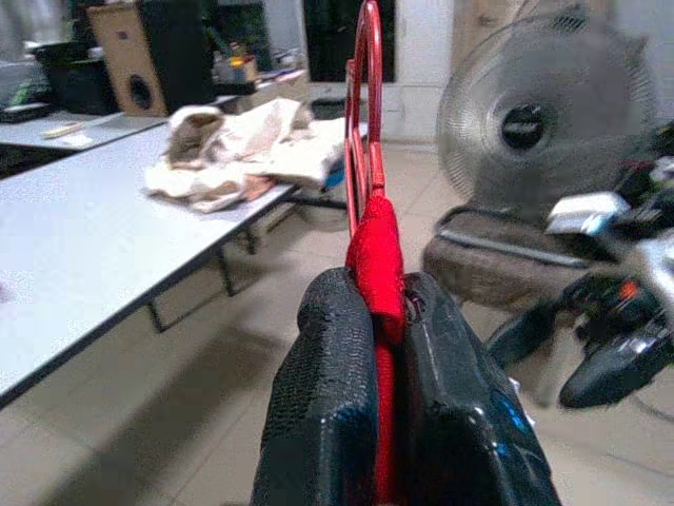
the spot at pixel column 534, row 333 observed depth:
30 cm
Distance (the spot at pixel column 418, row 315, the spot at pixel column 462, row 83):
109 cm
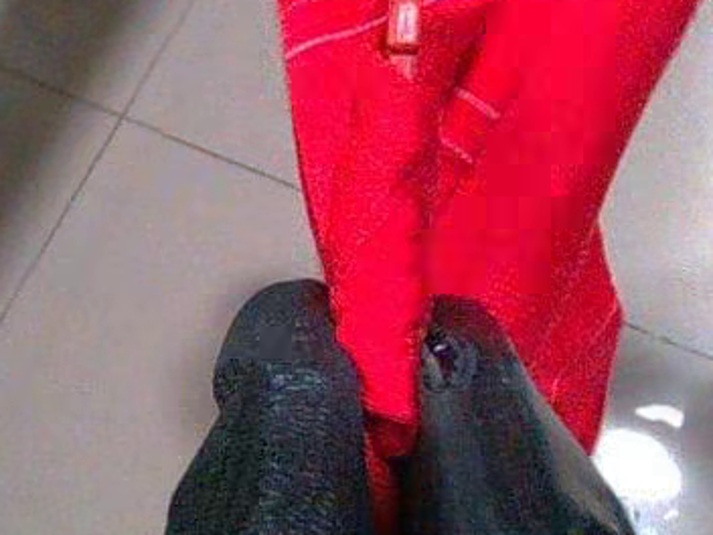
the spot at pixel column 96, row 173 observed depth:
98 cm
Distance (the spot at pixel column 233, row 369, the spot at pixel column 314, row 27):
5 cm
